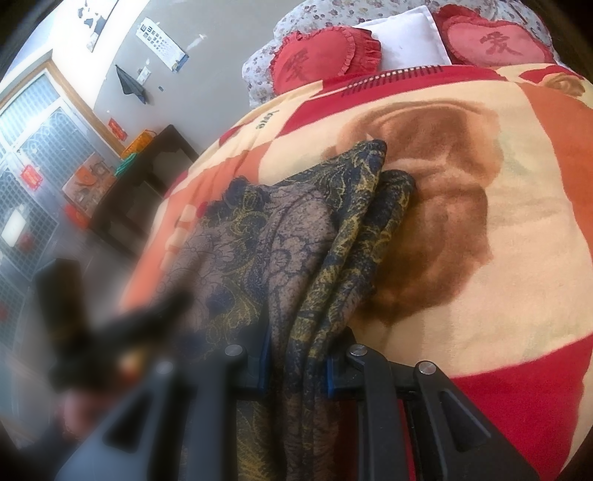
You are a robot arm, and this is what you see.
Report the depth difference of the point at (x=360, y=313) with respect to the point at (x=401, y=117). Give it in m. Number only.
-0.023
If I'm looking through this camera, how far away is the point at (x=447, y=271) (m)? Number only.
0.103
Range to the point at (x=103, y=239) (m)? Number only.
1.544
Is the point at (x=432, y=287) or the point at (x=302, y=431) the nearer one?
point at (x=302, y=431)
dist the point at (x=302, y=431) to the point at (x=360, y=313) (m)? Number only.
0.071
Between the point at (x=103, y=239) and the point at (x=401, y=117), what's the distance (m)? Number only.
2.338
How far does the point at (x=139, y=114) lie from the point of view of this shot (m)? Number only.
1.347
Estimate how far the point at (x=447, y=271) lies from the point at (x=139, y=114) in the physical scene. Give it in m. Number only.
2.224
